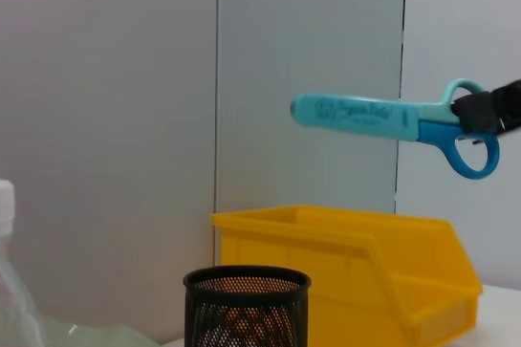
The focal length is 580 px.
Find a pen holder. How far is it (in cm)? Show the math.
Pixel: (246, 338)
Opposite edges: (184, 339), (307, 339)
Span in the image = 307 − 184 = 123 px
Real span ≈ 7.5 cm
Distance = focal length × real span ÷ span in the image = 580 × 7.5 ÷ 123 = 35.4 cm
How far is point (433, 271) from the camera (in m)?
0.56
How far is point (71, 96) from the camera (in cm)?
46.0
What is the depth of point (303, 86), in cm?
69.9
